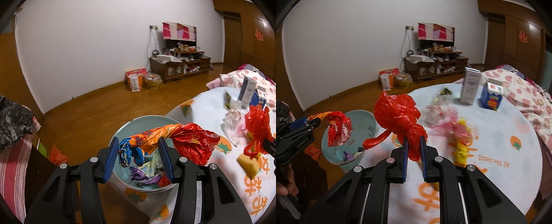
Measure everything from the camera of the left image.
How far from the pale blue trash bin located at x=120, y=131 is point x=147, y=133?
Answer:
0.193 meters.
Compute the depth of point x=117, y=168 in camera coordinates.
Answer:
0.247 meters.
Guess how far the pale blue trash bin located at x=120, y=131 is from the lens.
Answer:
0.304 meters.
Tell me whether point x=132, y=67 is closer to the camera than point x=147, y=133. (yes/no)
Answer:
No.
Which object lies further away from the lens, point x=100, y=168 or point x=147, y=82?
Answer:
Point x=147, y=82.
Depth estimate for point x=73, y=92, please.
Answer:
1.655 meters.
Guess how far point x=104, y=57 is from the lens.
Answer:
1.555 meters.
